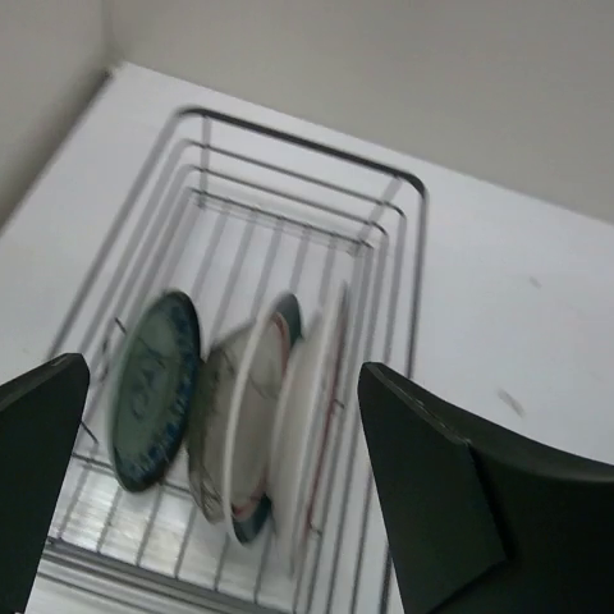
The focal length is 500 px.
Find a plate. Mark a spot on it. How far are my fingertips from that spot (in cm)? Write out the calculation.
Where the fingertips would meet: pixel (219, 368), depth ≈ 14.9 cm
Plate: pixel (159, 363), depth ≈ 37.9 cm
Ahead = object depth − fingertip depth = 37.9 − 14.9 = 23.0 cm
Right of the fingertips ≈ -5.5 cm
Down from the fingertips ≈ 2.3 cm
Distance = √(ahead² + right² + down²) = √(23.0² + (-5.5)² + 2.3²) = 23.8 cm
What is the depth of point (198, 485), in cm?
31.6
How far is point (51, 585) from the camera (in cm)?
36.6
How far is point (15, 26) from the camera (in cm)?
46.2
